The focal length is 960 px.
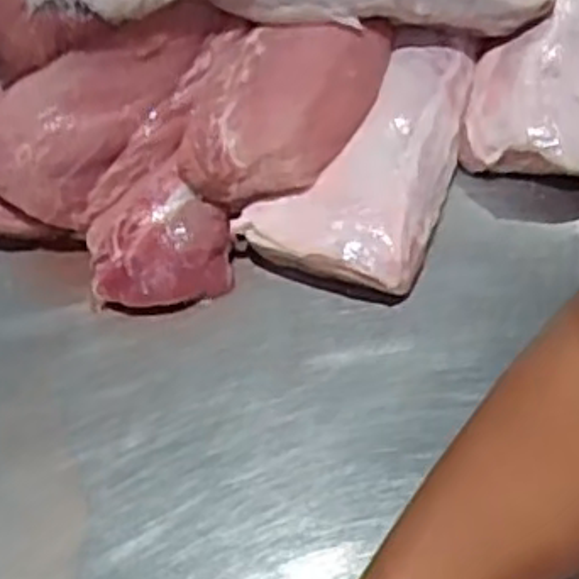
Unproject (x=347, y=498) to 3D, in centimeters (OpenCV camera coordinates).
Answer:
(3.9, 14.0, 63.2)

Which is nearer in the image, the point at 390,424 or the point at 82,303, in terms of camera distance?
the point at 390,424

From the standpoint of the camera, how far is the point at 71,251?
0.794 m

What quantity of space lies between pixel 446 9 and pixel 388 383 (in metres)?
0.318

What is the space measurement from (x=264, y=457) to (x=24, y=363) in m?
0.208

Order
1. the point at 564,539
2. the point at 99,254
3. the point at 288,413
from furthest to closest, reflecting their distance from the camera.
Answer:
1. the point at 99,254
2. the point at 288,413
3. the point at 564,539

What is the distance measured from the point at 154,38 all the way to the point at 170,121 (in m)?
0.063

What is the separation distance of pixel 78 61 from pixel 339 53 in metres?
0.202

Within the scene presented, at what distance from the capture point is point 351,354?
707 millimetres

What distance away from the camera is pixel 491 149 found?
2.535ft

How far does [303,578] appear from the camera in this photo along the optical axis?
1.967 feet

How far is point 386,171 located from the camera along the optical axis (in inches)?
29.61

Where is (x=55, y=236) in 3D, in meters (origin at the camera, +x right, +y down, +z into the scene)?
(-0.187, -0.042, 0.782)

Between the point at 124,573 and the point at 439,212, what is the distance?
0.365 metres

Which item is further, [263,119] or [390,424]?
[263,119]

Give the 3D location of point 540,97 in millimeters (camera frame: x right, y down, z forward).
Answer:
(203, -155, 772)

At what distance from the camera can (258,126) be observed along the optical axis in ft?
2.392

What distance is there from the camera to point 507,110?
0.771 m

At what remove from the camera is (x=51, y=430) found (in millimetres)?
695

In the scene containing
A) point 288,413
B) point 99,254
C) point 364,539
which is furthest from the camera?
point 99,254

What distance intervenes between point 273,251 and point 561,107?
25.9 centimetres

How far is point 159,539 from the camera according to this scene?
0.628 meters
